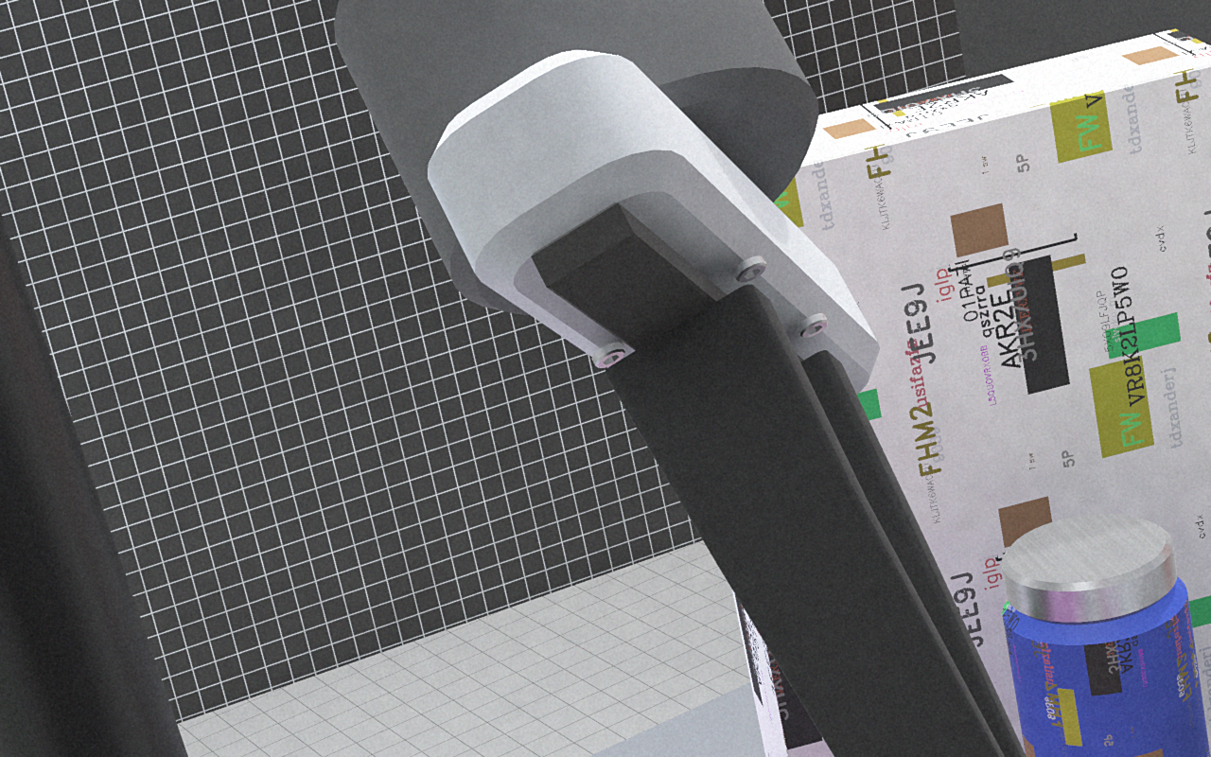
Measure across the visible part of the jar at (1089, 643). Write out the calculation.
Real size ≈ 6.0 cm
Edges: (1008, 655), (1192, 629)
Size in the image = sqrt((1192 - 1008)^2 + (655 - 629)^2) = 186 px
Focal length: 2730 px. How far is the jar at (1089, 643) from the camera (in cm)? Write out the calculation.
Depth = focal length * real size / size in the image = 2730 * 6.0 / 186 = 88.1 cm
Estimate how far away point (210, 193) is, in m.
3.045
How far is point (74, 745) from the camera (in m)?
0.785
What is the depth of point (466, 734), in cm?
301.1
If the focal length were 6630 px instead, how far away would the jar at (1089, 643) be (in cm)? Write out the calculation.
Depth = focal length * real size / size in the image = 6630 * 6.0 / 186 = 213.9 cm
